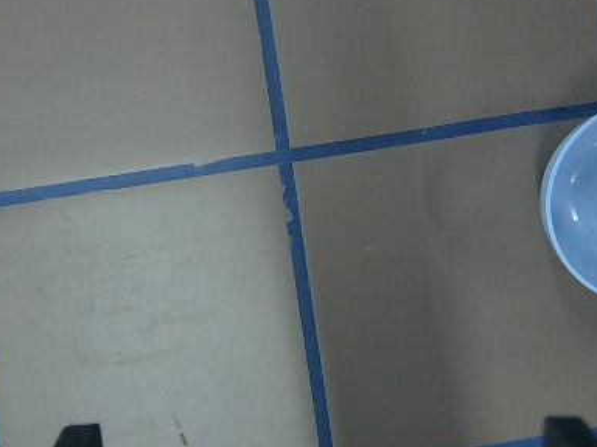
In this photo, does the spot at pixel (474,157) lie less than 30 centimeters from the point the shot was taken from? no
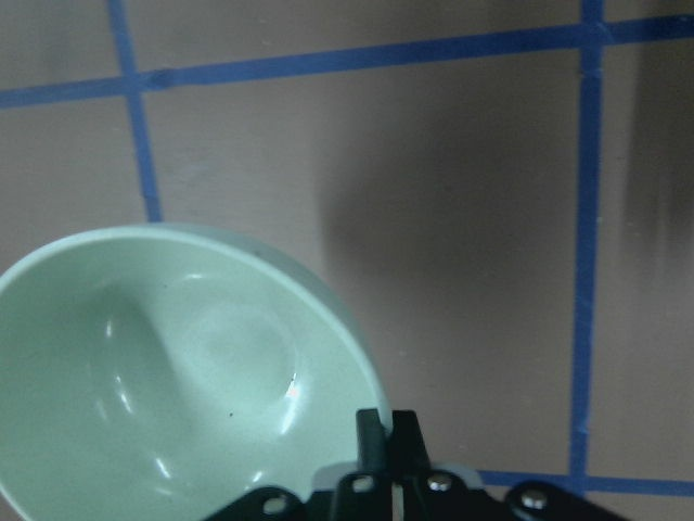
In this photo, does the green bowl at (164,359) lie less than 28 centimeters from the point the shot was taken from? yes
